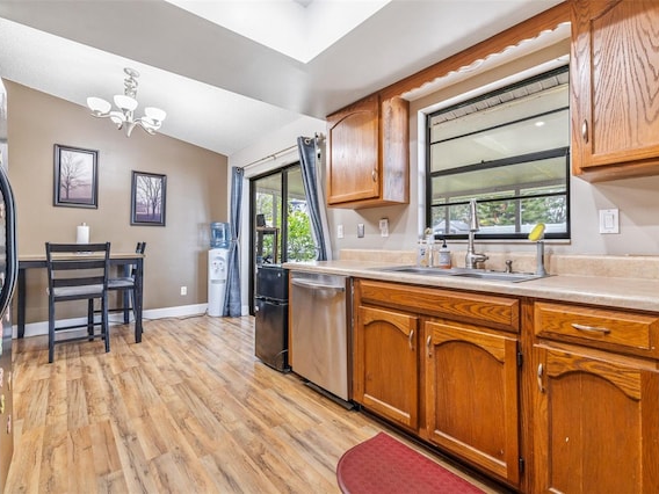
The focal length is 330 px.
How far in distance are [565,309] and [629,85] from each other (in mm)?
964

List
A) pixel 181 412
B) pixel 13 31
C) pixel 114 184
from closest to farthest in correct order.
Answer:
pixel 181 412
pixel 13 31
pixel 114 184

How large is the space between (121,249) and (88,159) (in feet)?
3.86

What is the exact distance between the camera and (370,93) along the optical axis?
8.31 feet

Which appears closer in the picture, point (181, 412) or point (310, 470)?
point (310, 470)

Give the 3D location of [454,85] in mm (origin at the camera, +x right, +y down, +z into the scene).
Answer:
(853, -1110, 2288)

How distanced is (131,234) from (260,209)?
1.73 meters

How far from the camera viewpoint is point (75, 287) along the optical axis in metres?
3.33

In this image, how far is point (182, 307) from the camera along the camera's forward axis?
479 centimetres

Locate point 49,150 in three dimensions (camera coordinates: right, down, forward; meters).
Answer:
(-3.28, -1.13, 3.86)

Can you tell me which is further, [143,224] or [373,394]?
[143,224]

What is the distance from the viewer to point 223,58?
2086 millimetres

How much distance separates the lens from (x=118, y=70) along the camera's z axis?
324cm

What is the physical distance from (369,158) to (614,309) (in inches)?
69.8

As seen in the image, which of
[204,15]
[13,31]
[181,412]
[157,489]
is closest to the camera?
[157,489]

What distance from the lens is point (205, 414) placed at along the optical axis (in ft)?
6.74

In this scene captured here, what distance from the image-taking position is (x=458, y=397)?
1.51 metres

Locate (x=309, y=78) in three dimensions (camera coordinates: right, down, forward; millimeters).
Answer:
(-145, -1180, 2323)

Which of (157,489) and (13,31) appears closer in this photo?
(157,489)

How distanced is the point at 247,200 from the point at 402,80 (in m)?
3.19

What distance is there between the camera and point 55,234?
3.90 meters

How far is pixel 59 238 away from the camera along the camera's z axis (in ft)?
12.9

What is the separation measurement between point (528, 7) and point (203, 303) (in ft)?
15.9
